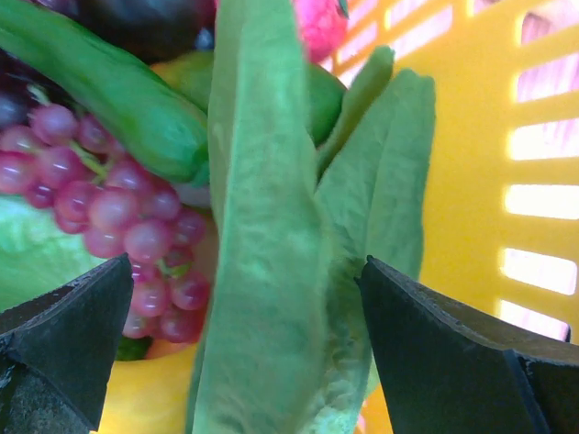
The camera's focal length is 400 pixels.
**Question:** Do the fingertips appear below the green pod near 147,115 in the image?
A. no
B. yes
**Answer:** B

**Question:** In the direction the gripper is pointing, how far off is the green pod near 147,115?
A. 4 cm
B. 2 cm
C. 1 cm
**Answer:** A

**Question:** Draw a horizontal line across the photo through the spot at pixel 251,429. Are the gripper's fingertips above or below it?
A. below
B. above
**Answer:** B

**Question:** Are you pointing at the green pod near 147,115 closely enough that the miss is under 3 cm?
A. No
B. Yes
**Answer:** A

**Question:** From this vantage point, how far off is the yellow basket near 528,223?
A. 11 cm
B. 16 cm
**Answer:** A

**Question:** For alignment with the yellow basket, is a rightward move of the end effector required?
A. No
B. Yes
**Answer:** B

